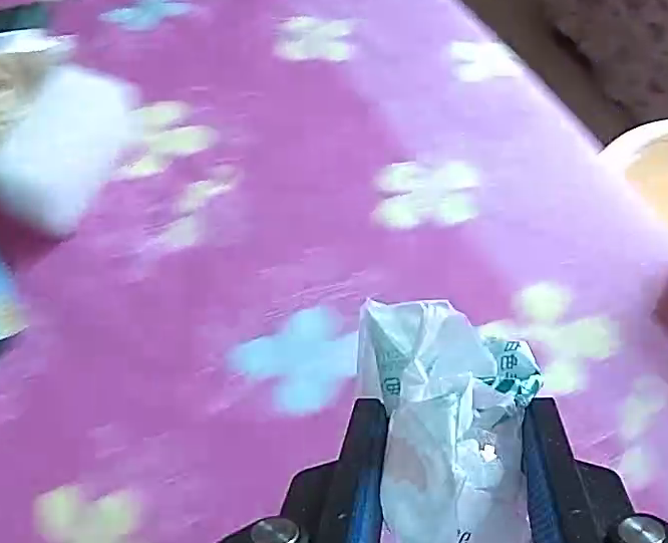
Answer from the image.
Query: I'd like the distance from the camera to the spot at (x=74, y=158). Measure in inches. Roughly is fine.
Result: Its depth is about 8 in.
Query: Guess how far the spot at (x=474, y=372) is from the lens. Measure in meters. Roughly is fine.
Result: I'd say 0.11 m.
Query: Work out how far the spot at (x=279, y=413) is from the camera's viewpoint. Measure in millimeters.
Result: It's roughly 184 mm from the lens.
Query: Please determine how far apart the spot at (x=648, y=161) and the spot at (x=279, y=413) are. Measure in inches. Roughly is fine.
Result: My estimate is 13 in.
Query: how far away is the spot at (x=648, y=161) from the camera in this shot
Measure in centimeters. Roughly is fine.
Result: It's roughly 38 cm from the lens.
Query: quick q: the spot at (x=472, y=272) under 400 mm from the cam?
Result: Yes
